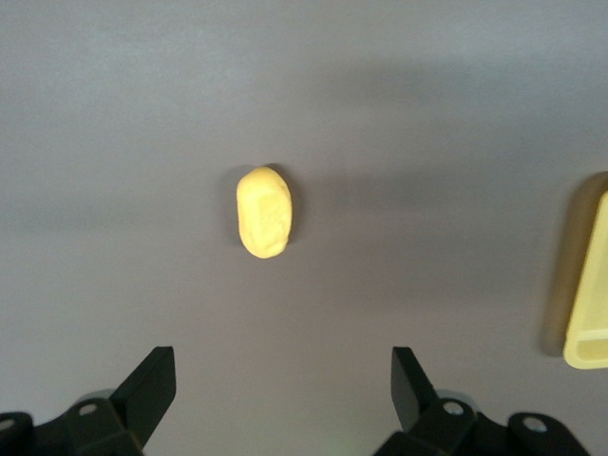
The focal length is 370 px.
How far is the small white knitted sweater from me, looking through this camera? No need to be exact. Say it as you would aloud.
No small white knitted sweater visible
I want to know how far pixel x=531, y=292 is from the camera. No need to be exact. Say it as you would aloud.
Forty-five centimetres
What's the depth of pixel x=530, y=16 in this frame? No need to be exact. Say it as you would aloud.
Thirty-three centimetres
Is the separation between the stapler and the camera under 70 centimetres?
Can't see any stapler
